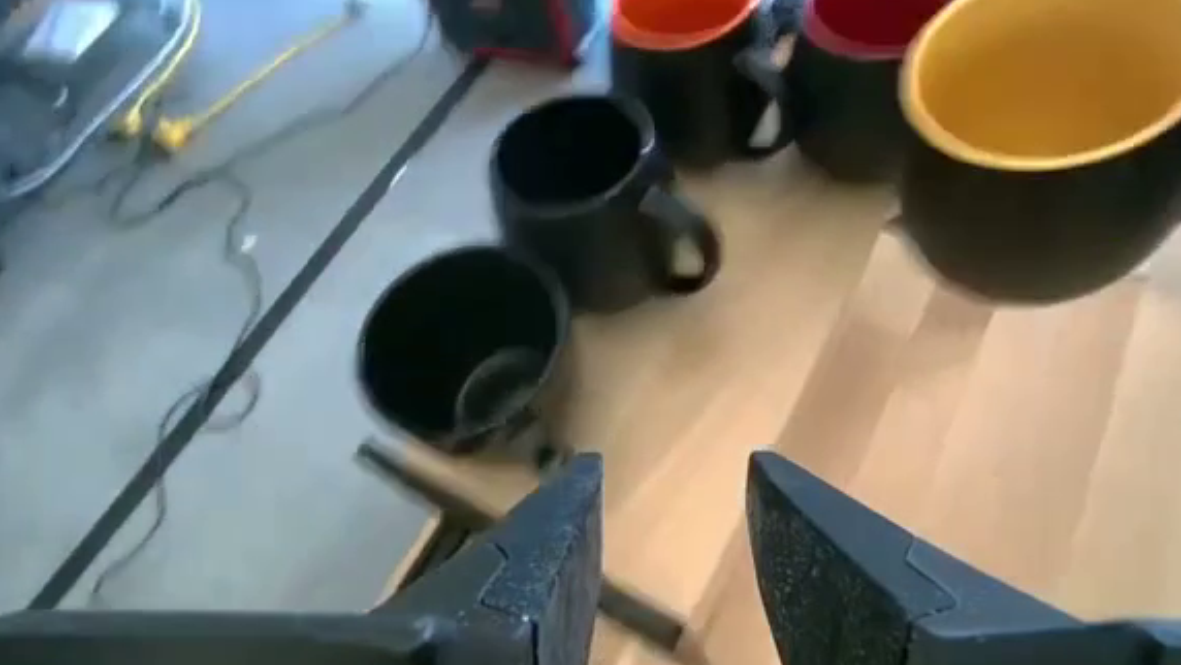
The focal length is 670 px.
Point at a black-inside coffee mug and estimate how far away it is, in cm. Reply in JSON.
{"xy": [465, 352], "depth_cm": 39.1}
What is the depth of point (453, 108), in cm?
203.2
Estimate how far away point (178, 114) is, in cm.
231.0
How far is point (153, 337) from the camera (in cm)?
179.3
